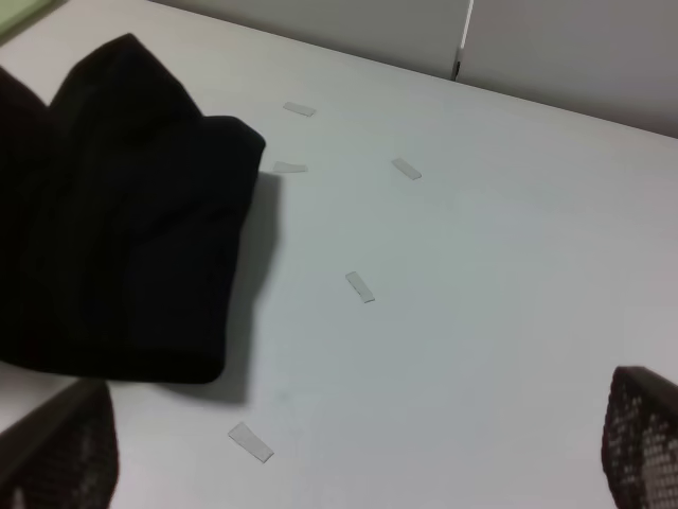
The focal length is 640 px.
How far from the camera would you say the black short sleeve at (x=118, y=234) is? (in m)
About 0.441 meters.

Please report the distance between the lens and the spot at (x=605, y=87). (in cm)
About 65.5 centimeters.

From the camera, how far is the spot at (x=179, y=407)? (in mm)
About 413 millimeters.

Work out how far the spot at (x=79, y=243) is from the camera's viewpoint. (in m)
About 0.425 meters.

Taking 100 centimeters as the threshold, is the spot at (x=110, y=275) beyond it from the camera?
No.

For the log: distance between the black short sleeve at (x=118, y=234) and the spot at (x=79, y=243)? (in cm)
About 2.5 centimeters.

